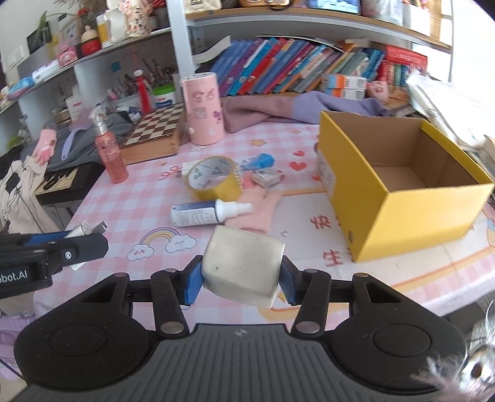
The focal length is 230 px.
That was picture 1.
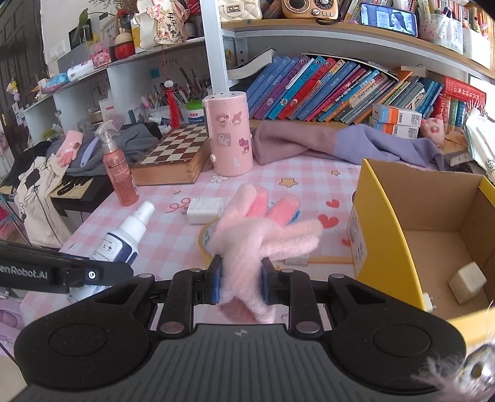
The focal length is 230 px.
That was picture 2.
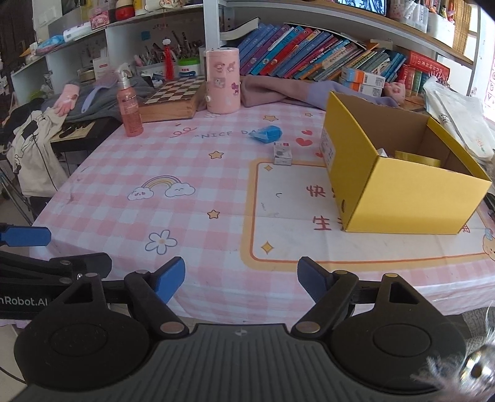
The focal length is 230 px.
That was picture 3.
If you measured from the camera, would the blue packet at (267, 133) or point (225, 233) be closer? Point (225, 233)
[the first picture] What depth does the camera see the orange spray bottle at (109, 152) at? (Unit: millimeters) 408 millimetres
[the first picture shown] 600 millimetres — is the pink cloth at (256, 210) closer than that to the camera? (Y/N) Y
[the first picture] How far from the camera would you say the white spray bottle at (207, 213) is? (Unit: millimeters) 315 millimetres
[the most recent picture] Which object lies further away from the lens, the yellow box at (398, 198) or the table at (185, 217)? The table
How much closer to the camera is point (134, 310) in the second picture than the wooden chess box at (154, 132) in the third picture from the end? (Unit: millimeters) 453 millimetres
